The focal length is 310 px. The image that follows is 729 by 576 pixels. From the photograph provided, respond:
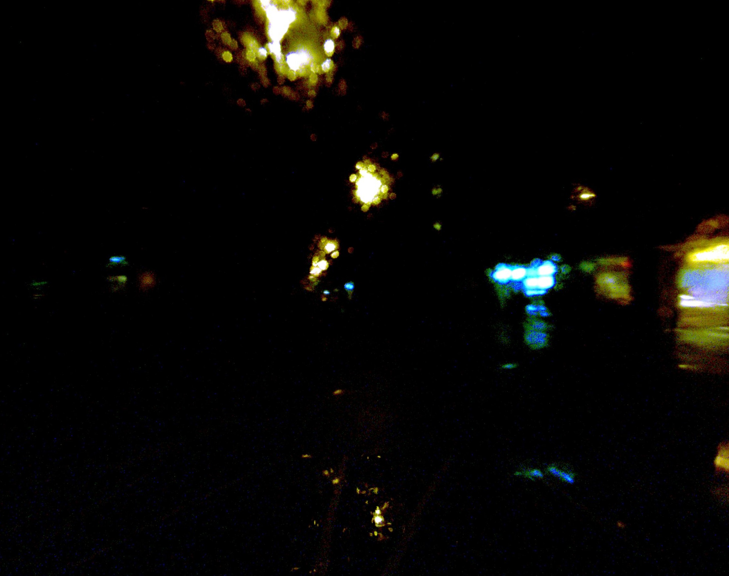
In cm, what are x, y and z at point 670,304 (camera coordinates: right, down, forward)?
(1083, 61, 1193)

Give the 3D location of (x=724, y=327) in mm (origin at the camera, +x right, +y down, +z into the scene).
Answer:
(11499, 1302, 10845)

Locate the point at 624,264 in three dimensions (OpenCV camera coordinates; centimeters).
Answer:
(1012, -87, 1305)

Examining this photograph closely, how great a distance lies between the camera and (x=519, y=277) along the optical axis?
18.5 metres

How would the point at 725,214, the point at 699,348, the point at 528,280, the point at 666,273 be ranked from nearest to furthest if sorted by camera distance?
the point at 699,348, the point at 725,214, the point at 666,273, the point at 528,280

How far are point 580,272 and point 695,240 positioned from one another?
18.7ft

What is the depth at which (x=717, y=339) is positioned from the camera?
407 inches

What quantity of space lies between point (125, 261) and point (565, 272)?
21655 millimetres

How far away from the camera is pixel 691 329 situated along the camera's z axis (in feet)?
38.1

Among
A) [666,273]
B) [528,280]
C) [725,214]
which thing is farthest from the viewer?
[528,280]

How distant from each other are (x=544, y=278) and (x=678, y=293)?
575 cm

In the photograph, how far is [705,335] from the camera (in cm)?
1113

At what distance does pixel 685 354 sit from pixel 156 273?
20.5 metres

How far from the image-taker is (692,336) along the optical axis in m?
11.2

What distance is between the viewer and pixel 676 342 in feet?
33.6

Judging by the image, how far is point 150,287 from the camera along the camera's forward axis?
15.3 meters

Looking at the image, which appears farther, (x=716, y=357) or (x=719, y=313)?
(x=719, y=313)

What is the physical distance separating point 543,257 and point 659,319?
628 centimetres

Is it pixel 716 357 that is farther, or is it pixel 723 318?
pixel 723 318

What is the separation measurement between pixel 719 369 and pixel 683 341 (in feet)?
13.0

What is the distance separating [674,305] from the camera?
39.4 feet

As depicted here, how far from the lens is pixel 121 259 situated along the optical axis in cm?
1471

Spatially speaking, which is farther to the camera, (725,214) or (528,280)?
(528,280)
